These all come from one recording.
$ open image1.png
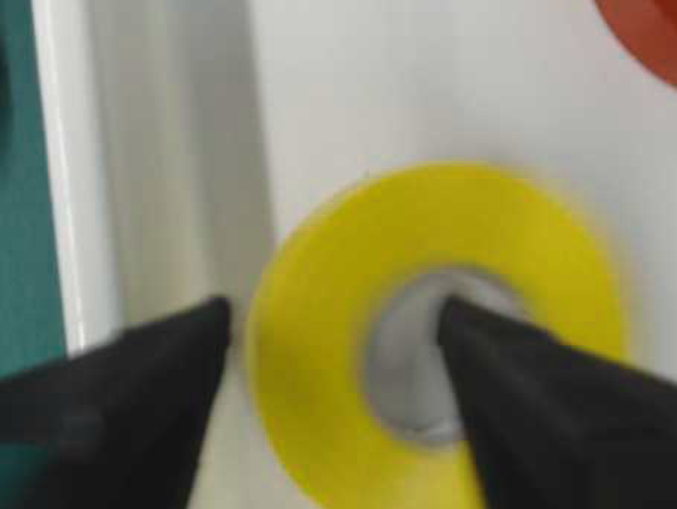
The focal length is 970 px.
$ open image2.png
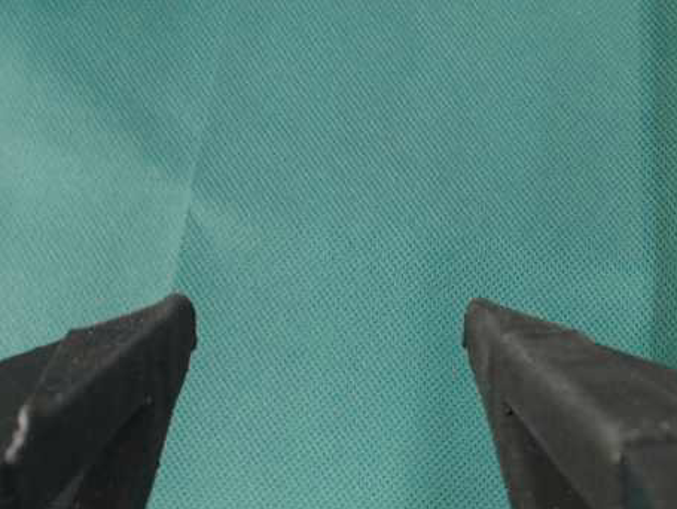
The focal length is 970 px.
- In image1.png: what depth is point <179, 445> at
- 132 mm
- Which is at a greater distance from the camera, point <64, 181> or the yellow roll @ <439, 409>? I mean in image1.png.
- the yellow roll @ <439, 409>
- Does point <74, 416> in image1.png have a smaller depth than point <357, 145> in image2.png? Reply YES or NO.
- YES
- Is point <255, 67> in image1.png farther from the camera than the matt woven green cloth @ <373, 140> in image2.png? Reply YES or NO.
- NO
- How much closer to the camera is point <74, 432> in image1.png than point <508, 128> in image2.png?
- 156 mm
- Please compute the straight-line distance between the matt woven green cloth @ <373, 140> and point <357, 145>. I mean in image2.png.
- 4 mm
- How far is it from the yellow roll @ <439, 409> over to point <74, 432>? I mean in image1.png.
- 119 mm
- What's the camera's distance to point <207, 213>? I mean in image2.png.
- 242 mm
